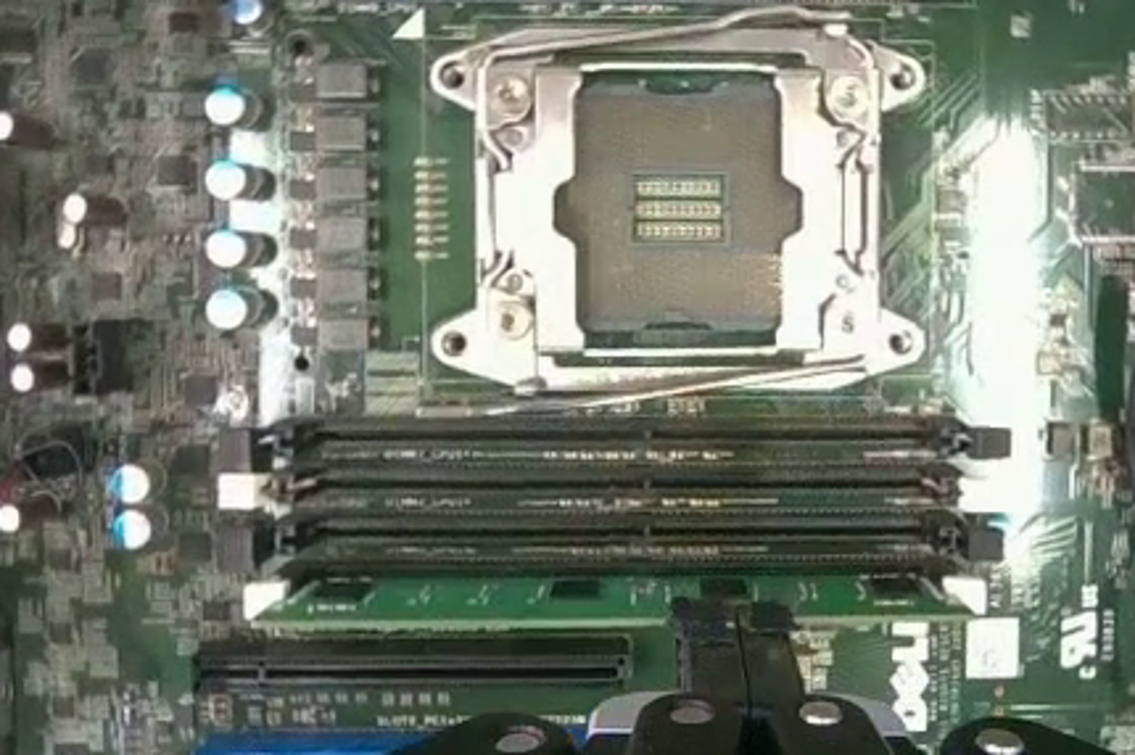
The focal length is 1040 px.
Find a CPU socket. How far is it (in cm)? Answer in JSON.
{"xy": [679, 183], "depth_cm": 21.8}
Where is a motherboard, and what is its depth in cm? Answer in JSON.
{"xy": [597, 209], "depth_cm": 21.7}
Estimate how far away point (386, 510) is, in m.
0.221
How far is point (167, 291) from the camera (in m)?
0.219
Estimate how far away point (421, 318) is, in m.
0.220
